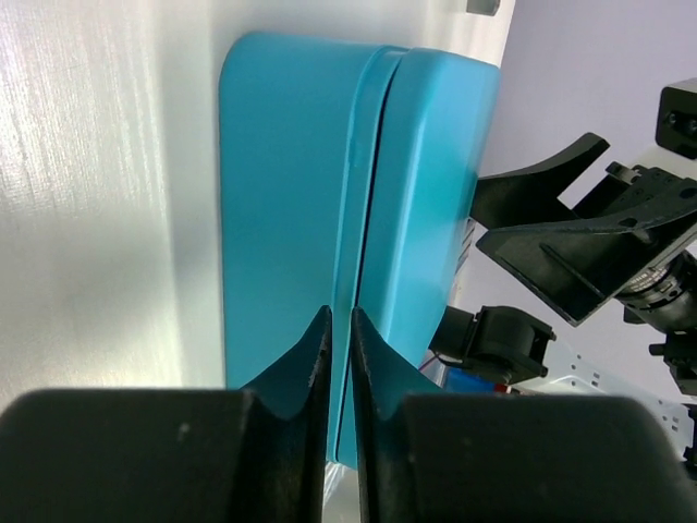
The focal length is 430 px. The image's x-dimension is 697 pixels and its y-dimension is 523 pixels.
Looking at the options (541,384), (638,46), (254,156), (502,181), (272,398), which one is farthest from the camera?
(638,46)

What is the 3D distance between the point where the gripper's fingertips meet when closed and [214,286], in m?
0.06

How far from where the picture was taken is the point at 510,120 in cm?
70.4

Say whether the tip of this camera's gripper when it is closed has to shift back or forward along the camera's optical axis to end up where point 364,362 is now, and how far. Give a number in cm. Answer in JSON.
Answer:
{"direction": "back", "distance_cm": 5.5}

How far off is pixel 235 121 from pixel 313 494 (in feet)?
0.39

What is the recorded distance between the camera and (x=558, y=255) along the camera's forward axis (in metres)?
0.24

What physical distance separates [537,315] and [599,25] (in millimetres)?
488

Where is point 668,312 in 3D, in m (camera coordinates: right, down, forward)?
(0.227, 0.034, 0.301)

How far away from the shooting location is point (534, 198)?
12.55 inches

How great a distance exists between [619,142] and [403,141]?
66.9cm

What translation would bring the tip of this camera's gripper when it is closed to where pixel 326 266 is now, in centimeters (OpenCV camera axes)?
(-0.5, -1.7, 0.2)

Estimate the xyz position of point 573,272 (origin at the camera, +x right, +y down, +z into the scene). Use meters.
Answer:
(0.128, 0.005, 0.244)

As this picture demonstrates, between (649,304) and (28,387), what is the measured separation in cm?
35.0

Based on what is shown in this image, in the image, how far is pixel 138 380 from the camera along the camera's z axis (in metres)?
0.15

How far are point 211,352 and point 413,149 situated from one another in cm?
12.1

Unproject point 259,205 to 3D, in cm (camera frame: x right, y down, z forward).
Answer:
(-3.2, -2.1, 15.2)

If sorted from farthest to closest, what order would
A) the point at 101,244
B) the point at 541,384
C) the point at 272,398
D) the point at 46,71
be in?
the point at 541,384, the point at 101,244, the point at 46,71, the point at 272,398

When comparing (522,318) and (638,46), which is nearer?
(522,318)

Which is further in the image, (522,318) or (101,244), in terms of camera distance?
(522,318)

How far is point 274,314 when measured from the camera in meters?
0.17

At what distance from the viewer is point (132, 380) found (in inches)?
5.82

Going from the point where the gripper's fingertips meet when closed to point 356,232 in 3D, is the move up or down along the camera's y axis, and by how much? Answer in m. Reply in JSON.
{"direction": "up", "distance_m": 0.029}

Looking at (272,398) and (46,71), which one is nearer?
(272,398)

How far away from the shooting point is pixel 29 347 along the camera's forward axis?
112mm

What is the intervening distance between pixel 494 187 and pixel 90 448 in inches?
12.49

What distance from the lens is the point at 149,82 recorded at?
0.397 feet

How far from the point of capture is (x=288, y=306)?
0.545ft
